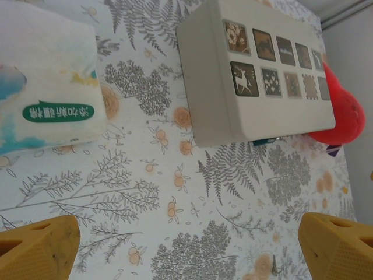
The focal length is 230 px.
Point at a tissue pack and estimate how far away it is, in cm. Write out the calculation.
Position in the image: (41, 87)
Edges: (53, 13), (53, 146)
Size in the image = 146 − 13 = 133 px
Real size ≈ 9.6 cm
Distance = focal length × real size ÷ size in the image = 230 × 9.6 ÷ 133 = 16.6 cm
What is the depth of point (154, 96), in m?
0.281
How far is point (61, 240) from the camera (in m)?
0.084
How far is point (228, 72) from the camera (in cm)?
24.1
